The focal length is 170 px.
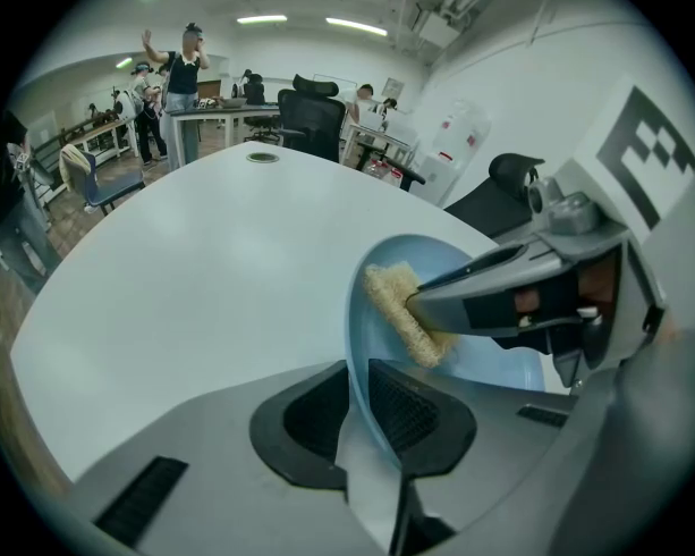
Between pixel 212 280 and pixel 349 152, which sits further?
pixel 349 152

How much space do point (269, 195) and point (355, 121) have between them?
2980 millimetres

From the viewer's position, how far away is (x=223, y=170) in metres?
0.227

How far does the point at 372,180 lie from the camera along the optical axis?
14.51 inches

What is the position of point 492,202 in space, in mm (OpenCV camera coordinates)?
(587, -312, 534)

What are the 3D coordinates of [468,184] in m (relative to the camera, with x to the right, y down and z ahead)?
(0.814, -0.641, 0.924)

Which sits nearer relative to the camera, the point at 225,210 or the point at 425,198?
the point at 225,210

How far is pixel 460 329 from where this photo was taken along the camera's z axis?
8.5cm

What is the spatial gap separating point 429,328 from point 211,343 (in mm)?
148

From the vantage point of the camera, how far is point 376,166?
1.750 metres

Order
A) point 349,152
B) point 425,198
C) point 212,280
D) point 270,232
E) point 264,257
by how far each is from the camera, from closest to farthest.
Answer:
point 212,280 < point 264,257 < point 270,232 < point 425,198 < point 349,152

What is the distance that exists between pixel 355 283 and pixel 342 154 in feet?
10.545

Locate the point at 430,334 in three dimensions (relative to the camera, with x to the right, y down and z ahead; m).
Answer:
(0.060, 0.041, 0.113)

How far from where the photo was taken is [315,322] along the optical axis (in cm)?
12.6

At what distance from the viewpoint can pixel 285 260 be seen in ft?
0.503

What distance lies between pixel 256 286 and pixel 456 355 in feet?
0.625

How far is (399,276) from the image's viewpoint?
139 mm

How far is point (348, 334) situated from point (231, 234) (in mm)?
149

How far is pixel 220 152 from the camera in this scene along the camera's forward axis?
0.270 m

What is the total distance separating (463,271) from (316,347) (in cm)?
12.5

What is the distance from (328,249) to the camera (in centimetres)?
18.0

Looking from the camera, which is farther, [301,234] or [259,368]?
[301,234]

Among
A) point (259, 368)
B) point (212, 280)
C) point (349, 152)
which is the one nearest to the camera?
point (259, 368)
